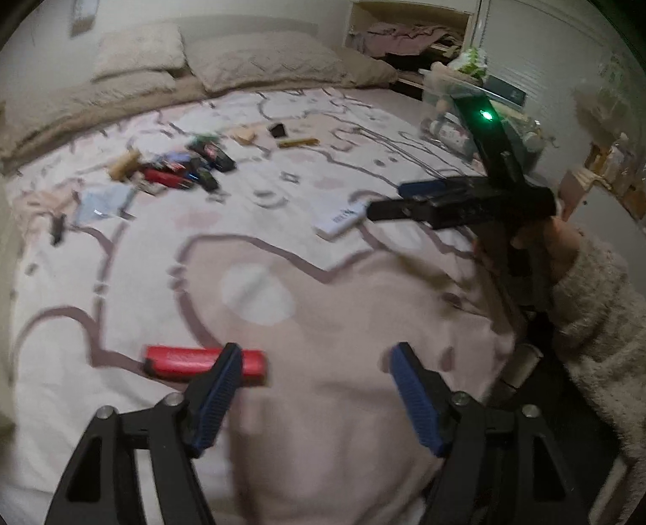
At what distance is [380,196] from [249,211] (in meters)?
0.167

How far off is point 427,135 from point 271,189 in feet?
1.799

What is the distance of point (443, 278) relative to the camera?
23.2cm

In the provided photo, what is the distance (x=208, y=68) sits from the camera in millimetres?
705

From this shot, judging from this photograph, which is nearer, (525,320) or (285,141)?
(525,320)

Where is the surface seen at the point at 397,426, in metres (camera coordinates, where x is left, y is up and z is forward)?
(-0.047, -0.099, 0.131)

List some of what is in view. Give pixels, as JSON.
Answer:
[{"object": "red lighter", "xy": [205, 364]}]

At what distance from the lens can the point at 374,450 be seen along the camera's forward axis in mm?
120

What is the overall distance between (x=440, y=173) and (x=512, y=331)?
32.7 centimetres

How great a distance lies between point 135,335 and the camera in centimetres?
14.6

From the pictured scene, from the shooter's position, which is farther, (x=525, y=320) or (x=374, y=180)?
(x=374, y=180)

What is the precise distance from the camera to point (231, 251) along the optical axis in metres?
0.216

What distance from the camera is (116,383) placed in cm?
11.7

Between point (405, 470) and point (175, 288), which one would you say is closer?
point (405, 470)

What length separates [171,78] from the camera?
636 mm

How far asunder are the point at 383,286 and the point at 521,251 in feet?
0.456

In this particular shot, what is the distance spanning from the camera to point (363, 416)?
0.134m

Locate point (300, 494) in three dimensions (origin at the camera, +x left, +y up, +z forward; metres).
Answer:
(0.011, -0.123, 0.097)
